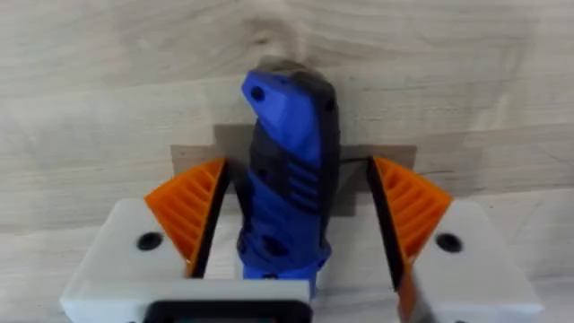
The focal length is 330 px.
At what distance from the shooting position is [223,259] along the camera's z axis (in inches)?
9.22

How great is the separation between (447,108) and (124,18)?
175 mm

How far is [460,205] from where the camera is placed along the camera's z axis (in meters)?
0.17

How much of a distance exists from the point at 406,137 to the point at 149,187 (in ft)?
0.53

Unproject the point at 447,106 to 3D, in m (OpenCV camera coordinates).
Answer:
(0.086, -0.028, 0.181)

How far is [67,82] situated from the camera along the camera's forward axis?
17.6cm

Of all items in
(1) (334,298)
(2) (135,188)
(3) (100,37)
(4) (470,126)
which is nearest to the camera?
(3) (100,37)

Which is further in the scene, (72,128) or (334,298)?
(334,298)

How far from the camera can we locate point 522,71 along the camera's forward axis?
17.2 cm

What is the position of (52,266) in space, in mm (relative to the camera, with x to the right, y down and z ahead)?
(-173, 80, 238)

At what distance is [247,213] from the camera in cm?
19.7

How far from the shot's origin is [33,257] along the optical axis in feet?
0.77

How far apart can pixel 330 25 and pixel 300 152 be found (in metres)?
0.07

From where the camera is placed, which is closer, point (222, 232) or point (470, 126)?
point (470, 126)

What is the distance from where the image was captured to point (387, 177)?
0.19m

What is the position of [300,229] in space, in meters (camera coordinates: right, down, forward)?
(0.005, 0.042, 0.190)

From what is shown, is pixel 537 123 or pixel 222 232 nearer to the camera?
pixel 537 123

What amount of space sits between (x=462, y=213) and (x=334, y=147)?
0.07 metres

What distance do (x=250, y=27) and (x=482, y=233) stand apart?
15.2cm

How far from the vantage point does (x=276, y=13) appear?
160 millimetres

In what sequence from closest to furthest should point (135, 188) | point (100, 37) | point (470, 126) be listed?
point (100, 37) < point (470, 126) < point (135, 188)

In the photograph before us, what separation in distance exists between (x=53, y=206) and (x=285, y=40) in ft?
0.60

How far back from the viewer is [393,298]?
0.825ft
